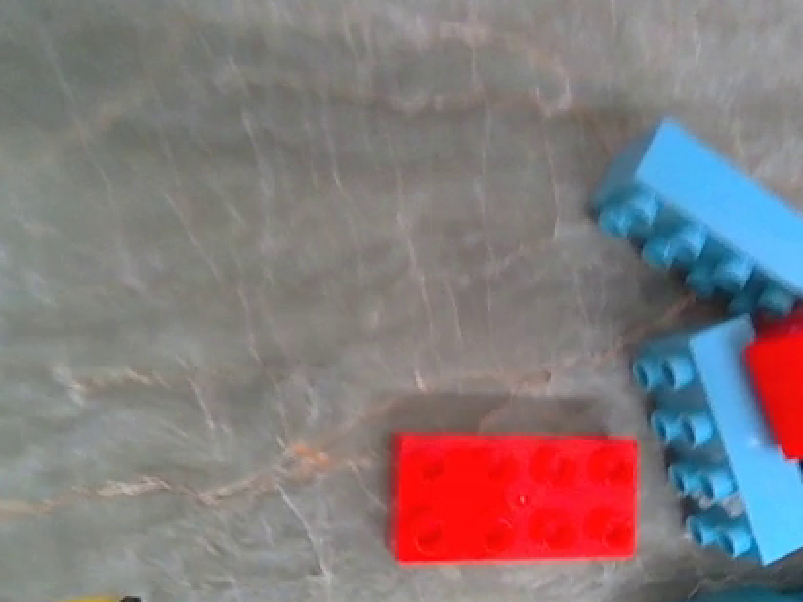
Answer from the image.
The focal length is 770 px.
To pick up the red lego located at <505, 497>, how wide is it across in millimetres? About 31 mm
